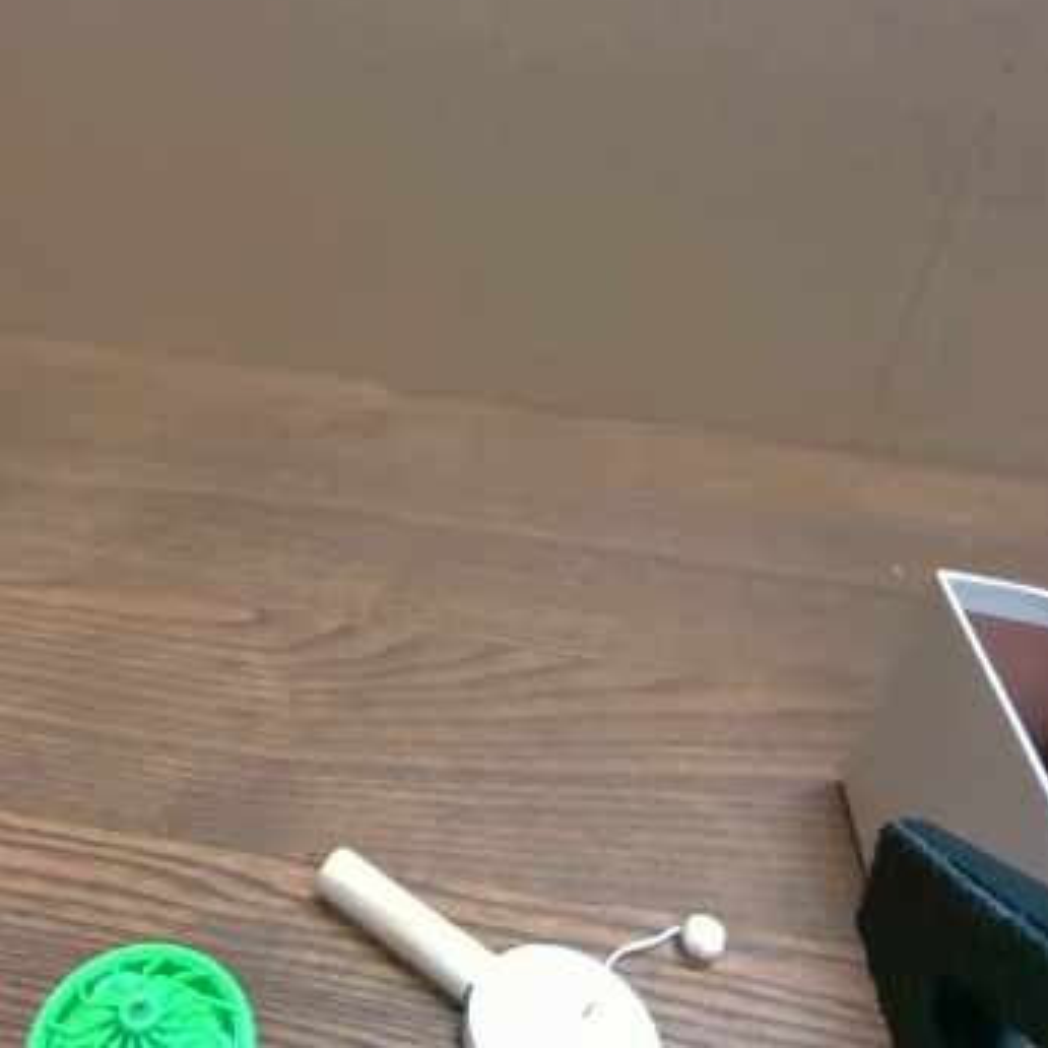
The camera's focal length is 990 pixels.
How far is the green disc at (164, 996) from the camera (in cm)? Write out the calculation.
Physical size ≈ 4.4 cm
Edges: (53, 996), (242, 996)
Size in pixels = 242 - 53 = 189 px
Depth = focal length · physical size / size in pixels = 990 · 4.4 / 189 = 23.0 cm
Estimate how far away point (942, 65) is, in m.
0.502
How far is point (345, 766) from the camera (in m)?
0.337
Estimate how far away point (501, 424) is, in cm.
59.0
